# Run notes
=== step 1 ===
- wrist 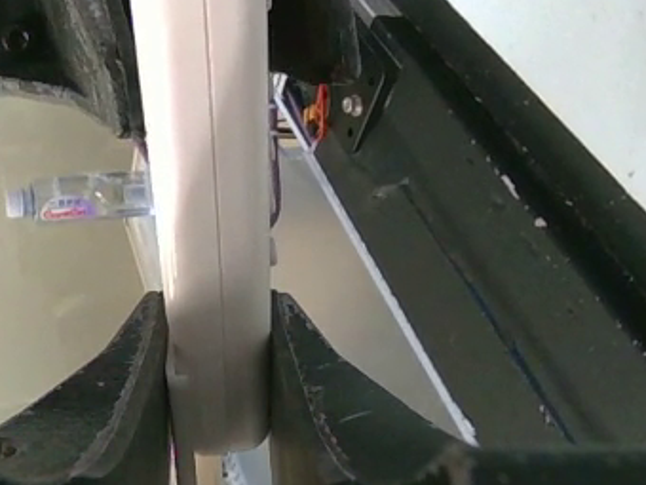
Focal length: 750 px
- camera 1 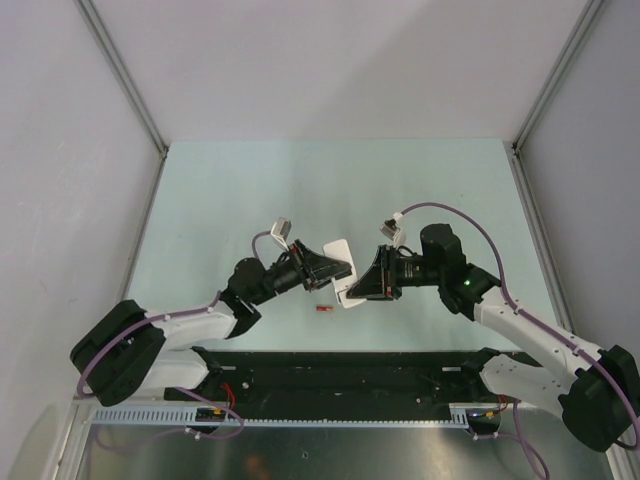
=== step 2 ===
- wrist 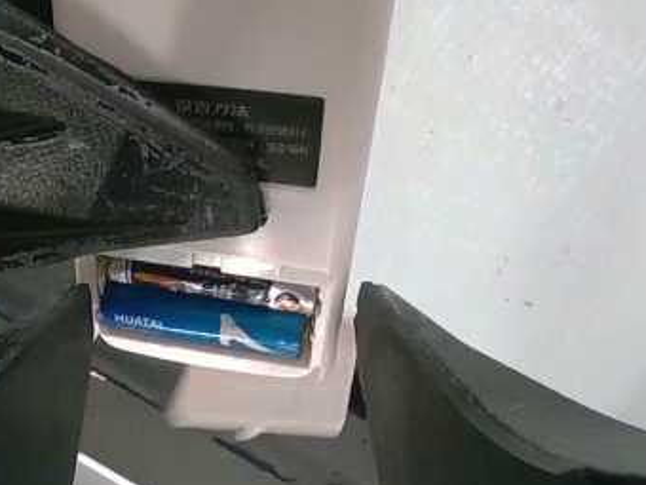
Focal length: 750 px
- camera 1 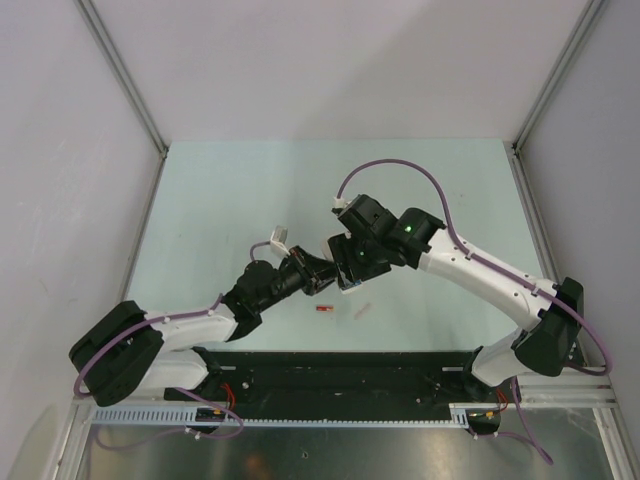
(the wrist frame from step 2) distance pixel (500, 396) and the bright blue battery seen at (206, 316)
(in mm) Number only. 69
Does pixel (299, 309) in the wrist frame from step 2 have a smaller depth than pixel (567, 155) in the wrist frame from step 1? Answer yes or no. yes
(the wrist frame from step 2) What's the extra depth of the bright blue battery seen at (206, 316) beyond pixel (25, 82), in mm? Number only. 34
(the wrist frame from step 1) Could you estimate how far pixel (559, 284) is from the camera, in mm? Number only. 352
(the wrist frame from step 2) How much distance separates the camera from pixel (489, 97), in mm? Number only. 310
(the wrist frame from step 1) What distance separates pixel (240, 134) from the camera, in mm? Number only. 99
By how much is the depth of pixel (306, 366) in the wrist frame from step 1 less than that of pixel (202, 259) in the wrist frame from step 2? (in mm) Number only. 39
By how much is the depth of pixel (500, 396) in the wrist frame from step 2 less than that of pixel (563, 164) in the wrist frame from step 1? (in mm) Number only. 264
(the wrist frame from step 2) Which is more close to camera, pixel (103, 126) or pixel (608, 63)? pixel (103, 126)
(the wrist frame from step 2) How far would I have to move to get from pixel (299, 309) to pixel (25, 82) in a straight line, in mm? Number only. 66
